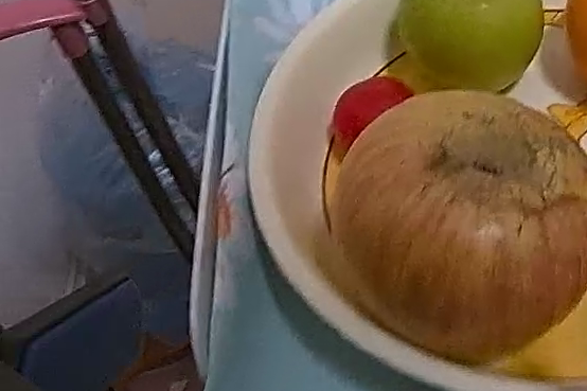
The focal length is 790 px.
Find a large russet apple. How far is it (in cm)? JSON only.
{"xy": [466, 214], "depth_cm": 18.0}
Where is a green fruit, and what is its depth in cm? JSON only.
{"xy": [472, 18], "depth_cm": 26.6}
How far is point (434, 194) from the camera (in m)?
0.184
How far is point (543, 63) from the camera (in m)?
0.305
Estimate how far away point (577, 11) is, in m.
0.270
